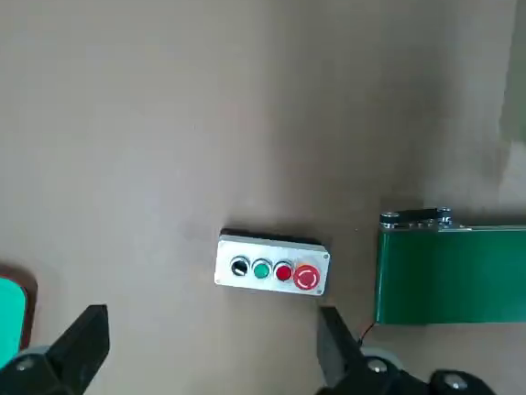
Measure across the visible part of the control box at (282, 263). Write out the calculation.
True size ~ 16.9 cm
Endpoints: (217, 256), (328, 269)
Apparent size = sqrt((328 - 217)**2 + (269 - 256)**2) = 112 px
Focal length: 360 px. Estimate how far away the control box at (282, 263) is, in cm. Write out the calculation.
Distance from the camera = focal length * true size / apparent size = 360 * 16.9 / 112 = 54.3 cm
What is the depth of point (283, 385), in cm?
65.3
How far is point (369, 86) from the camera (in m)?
0.556
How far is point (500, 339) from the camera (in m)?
0.640
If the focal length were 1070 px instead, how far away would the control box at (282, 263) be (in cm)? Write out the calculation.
Distance from the camera = focal length * true size / apparent size = 1070 * 16.9 / 112 = 161.5 cm
